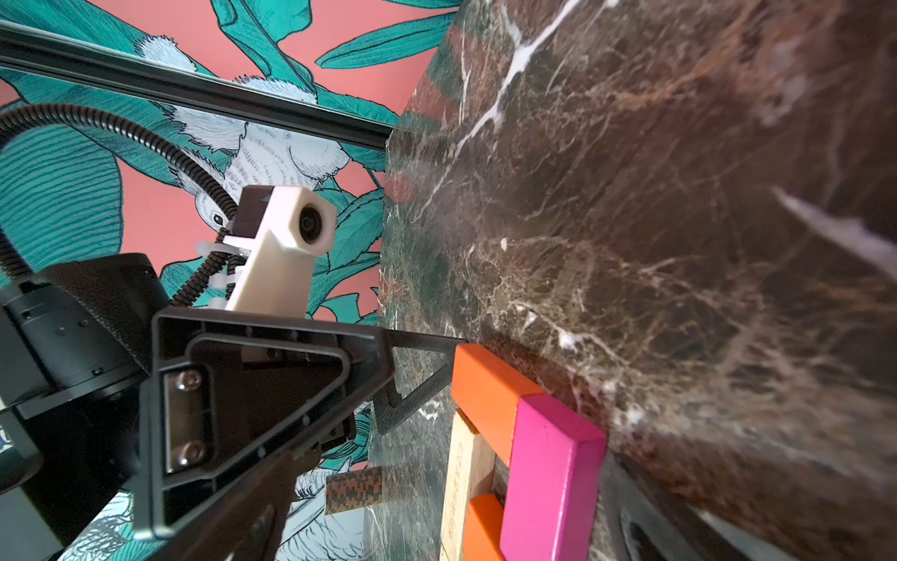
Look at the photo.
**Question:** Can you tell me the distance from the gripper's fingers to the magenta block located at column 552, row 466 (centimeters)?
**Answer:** Looks like 3.4 cm.

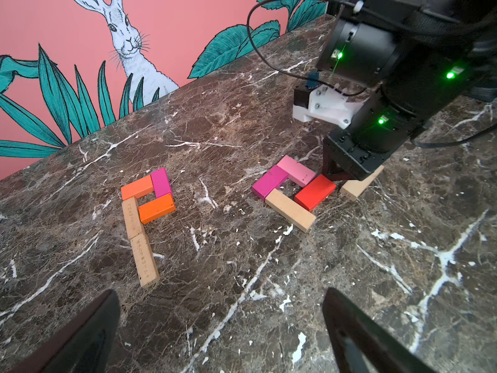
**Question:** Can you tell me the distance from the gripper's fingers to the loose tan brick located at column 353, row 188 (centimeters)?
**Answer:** Looks like 31.1 cm.

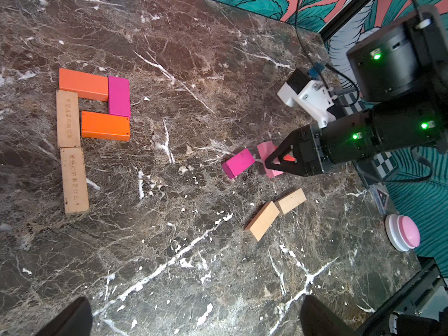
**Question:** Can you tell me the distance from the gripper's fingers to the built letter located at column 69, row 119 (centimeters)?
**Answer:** Looks like 26.6 cm.

